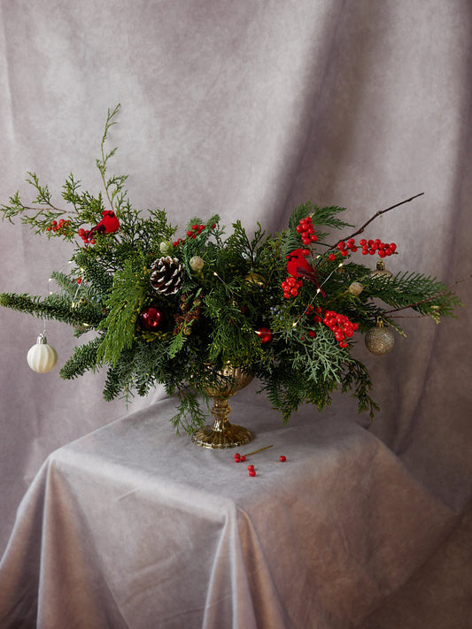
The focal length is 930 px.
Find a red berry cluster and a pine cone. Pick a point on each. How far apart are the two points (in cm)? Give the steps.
Red berry cluster: pixel (366, 248), depth ≈ 137.8 cm
Pine cone: pixel (166, 275), depth ≈ 135.3 cm
Difference across the image ≈ 29.6 cm
Depth difference = 137.8 − 135.3 = 2.5 cm
Distance = √(difference across the image² + depth difference²) = √(29.6² + 2.5²) = 29.7 cm
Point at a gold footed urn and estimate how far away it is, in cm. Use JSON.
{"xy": [221, 412], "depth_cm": 153.8}
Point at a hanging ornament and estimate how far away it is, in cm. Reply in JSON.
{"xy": [42, 356], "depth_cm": 146.4}
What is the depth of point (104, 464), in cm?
143.4
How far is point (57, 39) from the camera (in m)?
1.849
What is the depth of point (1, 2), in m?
1.849
